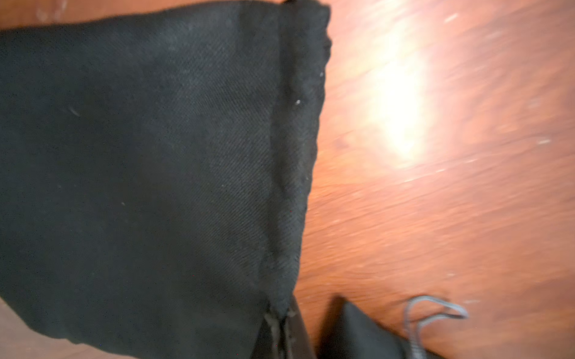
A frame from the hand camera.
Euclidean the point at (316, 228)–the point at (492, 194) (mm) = 124
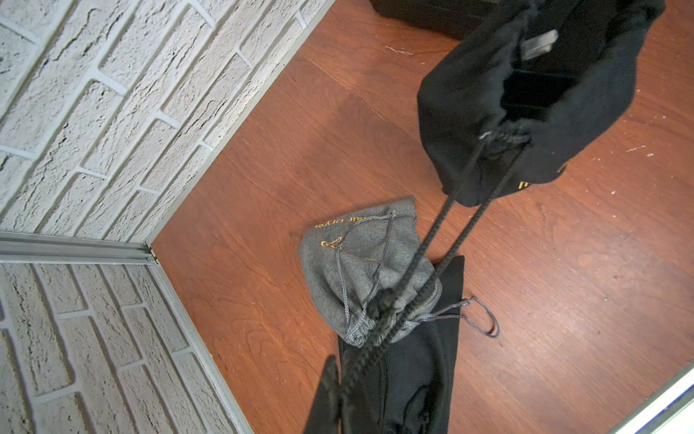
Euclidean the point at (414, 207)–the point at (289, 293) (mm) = 248
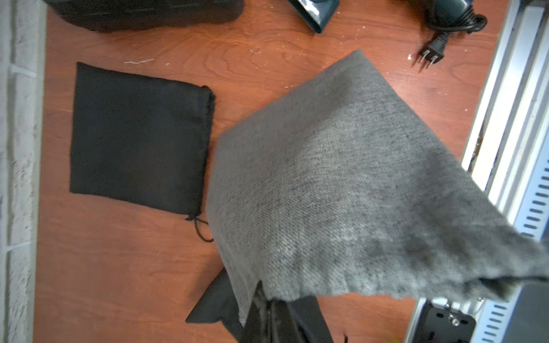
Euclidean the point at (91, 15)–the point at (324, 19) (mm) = 324
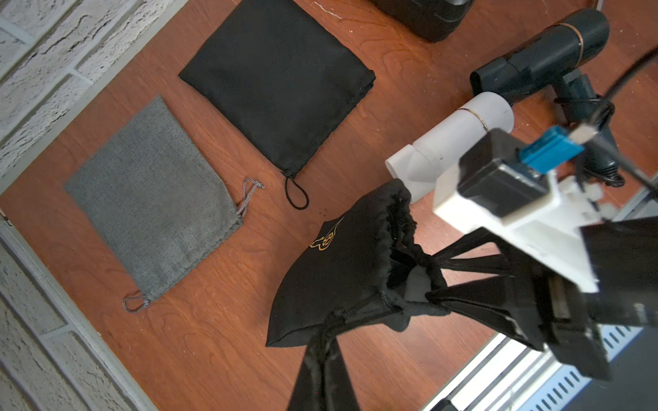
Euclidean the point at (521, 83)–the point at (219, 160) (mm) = 447
